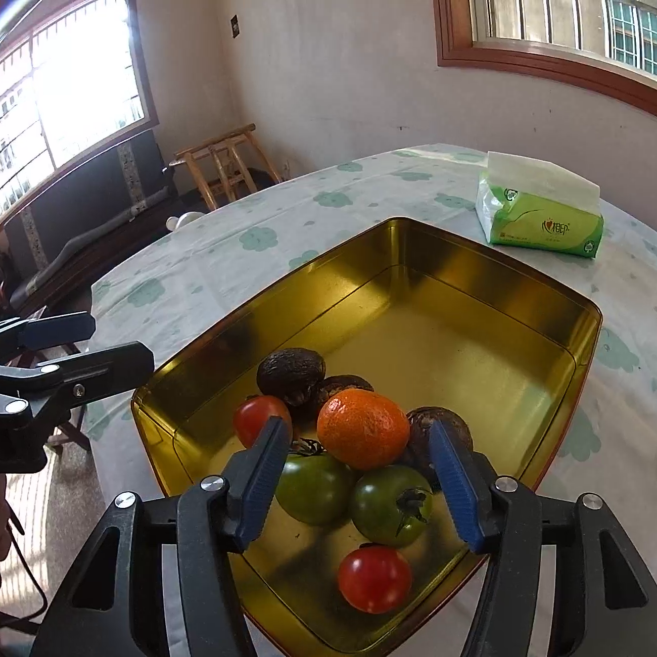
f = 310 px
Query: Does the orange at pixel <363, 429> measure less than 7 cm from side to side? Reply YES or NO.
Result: YES.
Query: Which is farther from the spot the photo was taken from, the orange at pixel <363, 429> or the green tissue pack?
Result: The green tissue pack.
